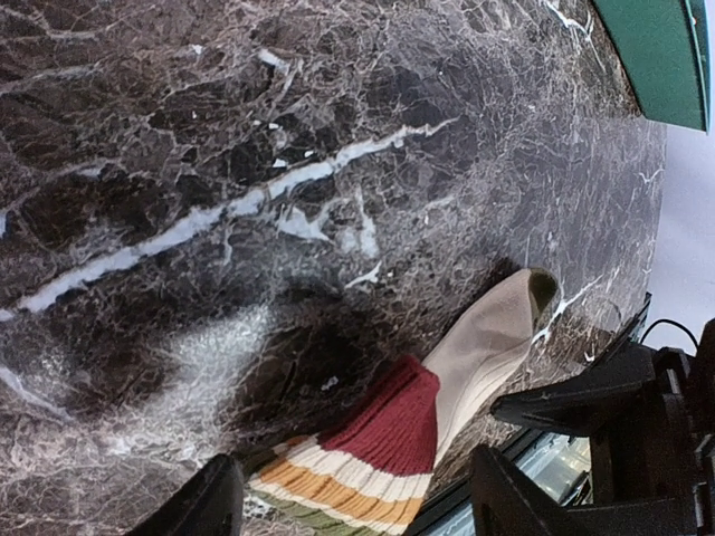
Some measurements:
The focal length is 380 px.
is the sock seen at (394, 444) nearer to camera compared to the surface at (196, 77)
no
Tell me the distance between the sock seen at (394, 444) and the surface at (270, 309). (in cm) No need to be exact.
approx. 7 cm
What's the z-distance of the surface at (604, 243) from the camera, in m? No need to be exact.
approx. 0.31 m
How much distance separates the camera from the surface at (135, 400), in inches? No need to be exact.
approx. 4 in
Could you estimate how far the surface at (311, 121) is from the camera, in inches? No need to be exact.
approx. 5 in
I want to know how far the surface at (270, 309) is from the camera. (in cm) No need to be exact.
approx. 13 cm
